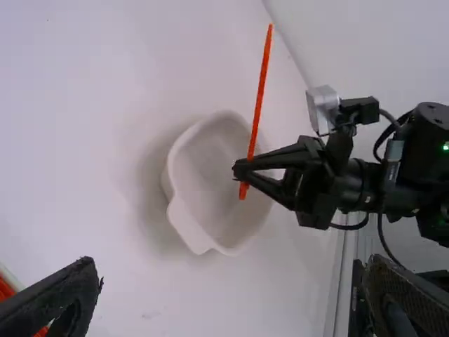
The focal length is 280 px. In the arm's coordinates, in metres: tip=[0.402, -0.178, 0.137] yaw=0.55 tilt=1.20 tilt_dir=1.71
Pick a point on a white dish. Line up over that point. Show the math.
White dish: at (184, 232)
Where the gripper would land: (63, 308)
Error right in the image ~ 0.070 m
Error up in the image ~ 0.064 m
Image right, in the arm's axes = (cos(yaw), sin(yaw)) = (cos(0.55), sin(0.55)) = (0.853, 0.523)
Image up, in the arm's axes = (-sin(yaw), cos(yaw)) = (-0.523, 0.853)
Move = error right * image right + error up * image up = 0.070 * (0.853, 0.523) + 0.064 * (-0.523, 0.853) = (0.026, 0.091) m
New position = tip + move = (0.402, -0.178) + (0.026, 0.091) = (0.428, -0.087) m
Length of the move = sqrt(0.026**2 + 0.091**2) = 0.095 m
Lined up already (within 0.02 m)? 0.095 >= 0.02, so no
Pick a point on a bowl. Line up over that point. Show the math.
Bowl: at (184, 211)
Where the gripper would land: (63, 308)
Error right in the image ~ 0.067 m
Error up in the image ~ 0.083 m
Image right, in the arm's axes = (cos(yaw), sin(yaw)) = (cos(0.55), sin(0.55)) = (0.853, 0.523)
Image up, in the arm's axes = (-sin(yaw), cos(yaw)) = (-0.523, 0.853)
Move = error right * image right + error up * image up = 0.067 * (0.853, 0.523) + 0.083 * (-0.523, 0.853) = (0.014, 0.106) m
New position = tip + move = (0.402, -0.178) + (0.014, 0.106) = (0.416, -0.072) m
Length of the move = sqrt(0.014**2 + 0.106**2) = 0.107 m
Lined up already (within 0.02 m)? 0.107 >= 0.02, so no
